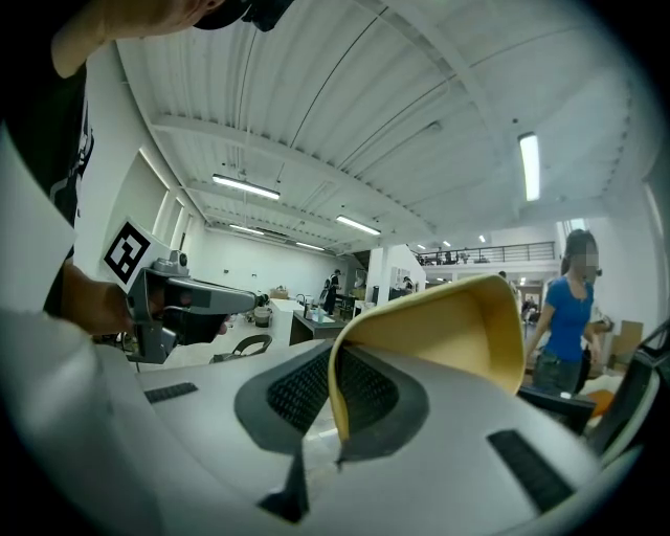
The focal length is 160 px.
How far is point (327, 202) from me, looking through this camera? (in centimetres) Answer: 320.4
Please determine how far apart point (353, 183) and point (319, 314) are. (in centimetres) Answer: 194.6
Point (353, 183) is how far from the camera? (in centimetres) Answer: 227.9
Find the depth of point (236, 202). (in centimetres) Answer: 360.3
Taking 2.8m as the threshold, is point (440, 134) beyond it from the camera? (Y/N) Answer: N.
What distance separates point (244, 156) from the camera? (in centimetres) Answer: 193.9
